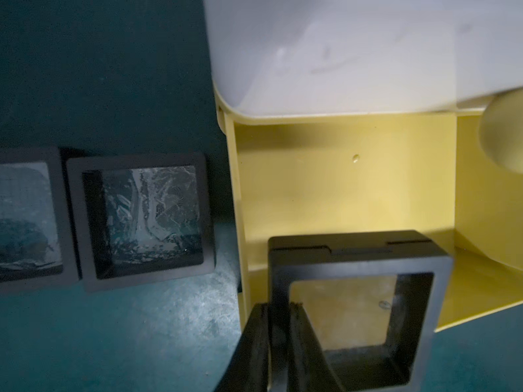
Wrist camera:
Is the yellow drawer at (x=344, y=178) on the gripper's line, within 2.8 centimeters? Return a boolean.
False
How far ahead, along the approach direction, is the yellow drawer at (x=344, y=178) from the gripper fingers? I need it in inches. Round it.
4 inches
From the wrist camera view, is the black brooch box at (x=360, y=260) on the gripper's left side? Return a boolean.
False
